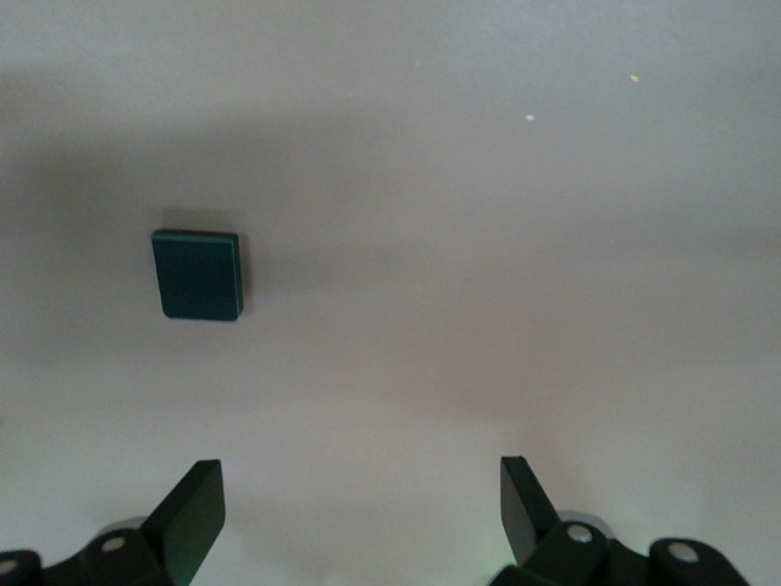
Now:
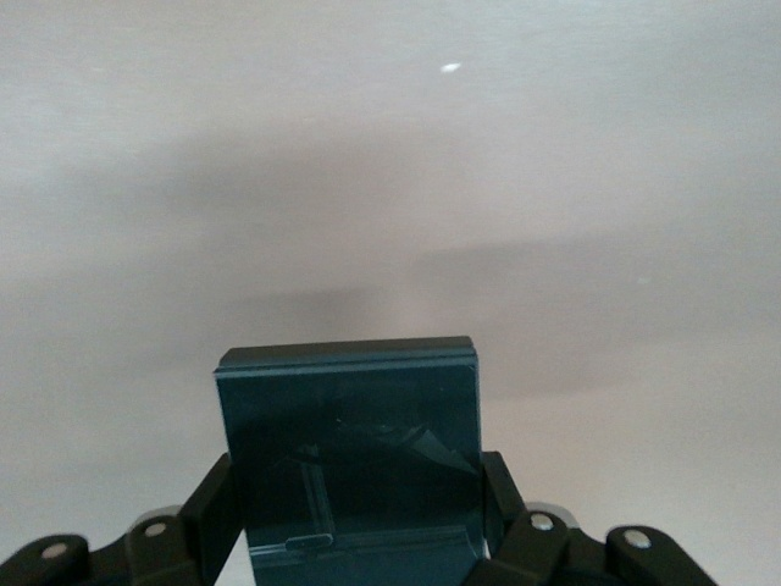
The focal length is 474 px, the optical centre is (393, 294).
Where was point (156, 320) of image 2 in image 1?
[346, 230]
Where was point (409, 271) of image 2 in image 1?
[491, 218]
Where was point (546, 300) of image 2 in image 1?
[561, 244]
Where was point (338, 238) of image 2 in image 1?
[457, 196]
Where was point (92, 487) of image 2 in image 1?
[277, 329]
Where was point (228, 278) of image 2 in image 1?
[393, 211]
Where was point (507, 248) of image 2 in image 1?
[545, 212]
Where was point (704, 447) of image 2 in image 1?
[637, 343]
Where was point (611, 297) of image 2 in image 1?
[597, 246]
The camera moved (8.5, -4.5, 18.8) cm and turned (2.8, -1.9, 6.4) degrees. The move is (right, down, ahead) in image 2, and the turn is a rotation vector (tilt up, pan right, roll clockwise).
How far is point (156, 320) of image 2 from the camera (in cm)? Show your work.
Same point in image 1: (346, 230)
Lens distortion: small
Corrected for the turn = (346, 230) rotated by (-2.8, 1.9, -6.4) degrees = (357, 258)
Shift in x = 357 − 156 = 201 px
Pixels from centre = 357 − 393 = -36 px
Depth = (focal length × move right − pixels from centre × move ahead) ÷ shift = (474 × 8.5 − (-36) × 18.8) ÷ 201 = (4029 − (-676.8)) ÷ 201 = 4705.8 ÷ 201 = 23.4 cm
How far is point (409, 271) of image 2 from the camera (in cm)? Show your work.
Same point in image 1: (491, 218)
Lens distortion: small
Corrected for the turn = (491, 218) rotated by (-2.8, 1.9, -6.4) degrees = (499, 230)
Shift in x = 499 − 409 = 90 px
Pixels from centre = 499 − 393 = 106 px
Depth = (focal length × move right − pixels from centre × move ahead) ÷ shift = (474 × 8.5 − 106 × 18.8) ÷ 90 = (4029 − 1992.8) ÷ 90 = 2036.2 ÷ 90 = 22.6 cm
